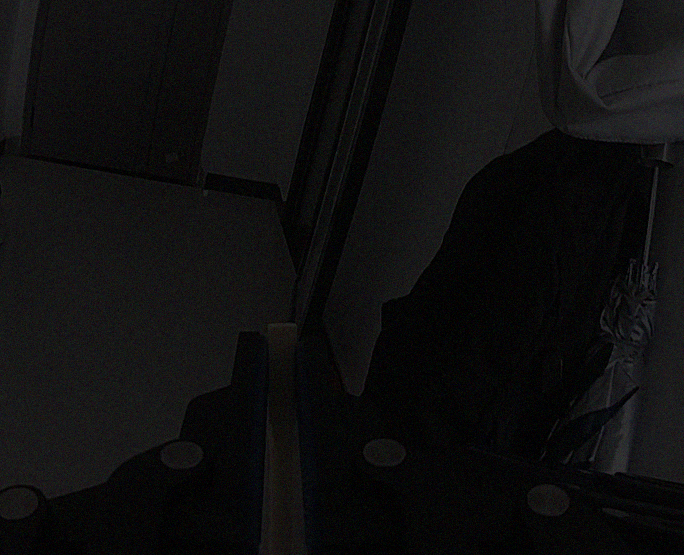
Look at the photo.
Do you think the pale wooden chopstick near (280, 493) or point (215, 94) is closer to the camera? pale wooden chopstick near (280, 493)
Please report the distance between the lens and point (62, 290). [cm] 127.1
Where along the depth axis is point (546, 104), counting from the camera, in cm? 38.5
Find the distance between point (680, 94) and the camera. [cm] 32.0
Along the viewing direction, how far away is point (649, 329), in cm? 40.0
